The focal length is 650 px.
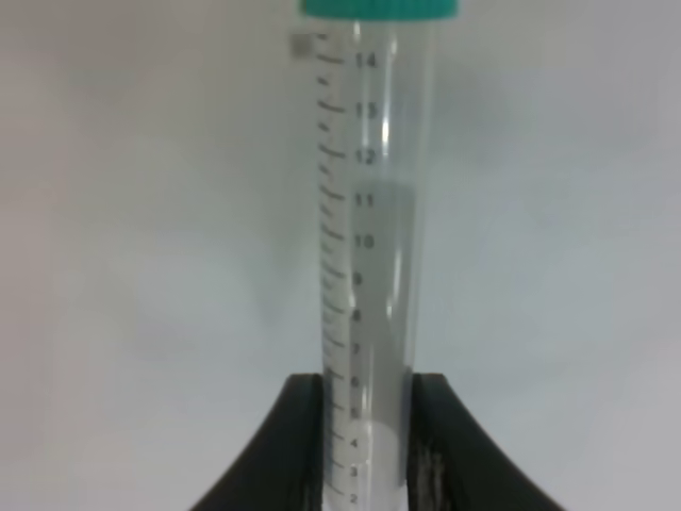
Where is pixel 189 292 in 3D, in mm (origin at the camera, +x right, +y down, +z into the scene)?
(-46, 11, 195)

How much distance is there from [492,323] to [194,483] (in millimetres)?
113

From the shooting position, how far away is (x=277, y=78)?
0.557 ft

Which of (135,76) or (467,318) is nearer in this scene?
(135,76)

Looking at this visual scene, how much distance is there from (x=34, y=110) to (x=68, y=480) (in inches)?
4.85

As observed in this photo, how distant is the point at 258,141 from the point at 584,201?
9.4 centimetres

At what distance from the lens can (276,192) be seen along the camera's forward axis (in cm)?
18.3

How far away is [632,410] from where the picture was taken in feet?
0.70

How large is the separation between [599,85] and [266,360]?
0.12 m

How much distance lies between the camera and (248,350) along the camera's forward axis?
0.20m

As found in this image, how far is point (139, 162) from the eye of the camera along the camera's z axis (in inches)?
7.04

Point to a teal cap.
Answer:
(378, 10)

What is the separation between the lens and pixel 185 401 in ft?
0.69

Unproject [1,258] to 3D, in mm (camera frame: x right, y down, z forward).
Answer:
(-99, 0, 189)

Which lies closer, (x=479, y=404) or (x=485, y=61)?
(x=485, y=61)

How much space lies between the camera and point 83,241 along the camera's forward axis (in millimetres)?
188

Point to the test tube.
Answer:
(367,213)

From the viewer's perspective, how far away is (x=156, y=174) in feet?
0.59
